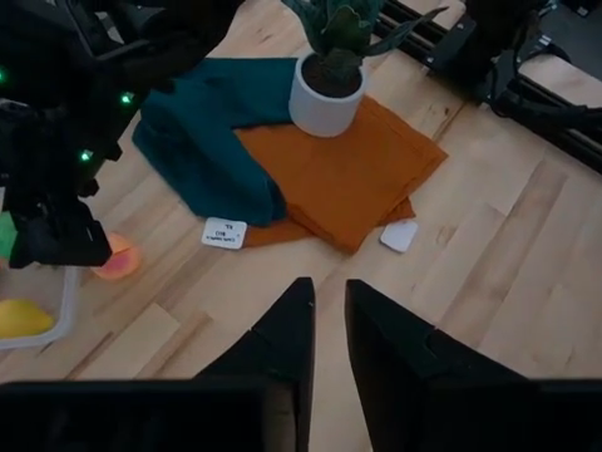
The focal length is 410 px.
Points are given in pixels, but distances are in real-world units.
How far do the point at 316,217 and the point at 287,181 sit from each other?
2.54 inches

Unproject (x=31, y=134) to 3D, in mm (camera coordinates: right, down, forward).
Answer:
(-199, -67, 295)

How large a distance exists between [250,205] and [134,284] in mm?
160

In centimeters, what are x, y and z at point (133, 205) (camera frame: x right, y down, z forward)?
(-20.5, -2.5, 49.3)

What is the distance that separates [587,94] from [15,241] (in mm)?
844

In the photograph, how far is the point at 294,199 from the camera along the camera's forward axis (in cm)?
50.2

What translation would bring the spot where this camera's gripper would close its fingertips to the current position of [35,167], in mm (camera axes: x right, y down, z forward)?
(-210, -65, 194)

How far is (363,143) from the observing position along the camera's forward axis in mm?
574

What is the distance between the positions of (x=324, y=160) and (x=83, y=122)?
0.313 meters

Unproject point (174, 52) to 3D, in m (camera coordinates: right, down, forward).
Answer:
(-0.089, -0.123, 0.285)

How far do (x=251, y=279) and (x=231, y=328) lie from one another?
0.060m

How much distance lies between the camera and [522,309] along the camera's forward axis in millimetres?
503

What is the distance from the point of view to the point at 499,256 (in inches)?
20.90

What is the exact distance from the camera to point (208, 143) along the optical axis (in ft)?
1.611

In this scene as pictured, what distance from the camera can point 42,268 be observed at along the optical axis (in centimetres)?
44.6

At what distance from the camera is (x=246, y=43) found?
64.5 cm

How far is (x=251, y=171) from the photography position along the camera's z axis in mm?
488

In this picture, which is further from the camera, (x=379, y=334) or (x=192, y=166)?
(x=192, y=166)

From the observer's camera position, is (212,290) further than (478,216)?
No

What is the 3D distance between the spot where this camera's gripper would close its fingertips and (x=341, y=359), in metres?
0.362

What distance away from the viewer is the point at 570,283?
0.529 metres

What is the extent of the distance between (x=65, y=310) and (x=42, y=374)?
0.092 metres

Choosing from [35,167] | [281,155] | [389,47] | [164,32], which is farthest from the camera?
[281,155]

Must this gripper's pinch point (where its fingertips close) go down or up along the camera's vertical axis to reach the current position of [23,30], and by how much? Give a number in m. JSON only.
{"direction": "up", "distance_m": 0.138}

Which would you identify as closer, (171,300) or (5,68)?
(5,68)

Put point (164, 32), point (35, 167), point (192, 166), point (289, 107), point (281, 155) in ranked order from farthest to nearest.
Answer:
point (289, 107) > point (281, 155) > point (192, 166) > point (35, 167) > point (164, 32)

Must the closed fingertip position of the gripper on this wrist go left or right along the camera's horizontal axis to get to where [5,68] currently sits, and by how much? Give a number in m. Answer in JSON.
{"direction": "left", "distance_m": 0.189}
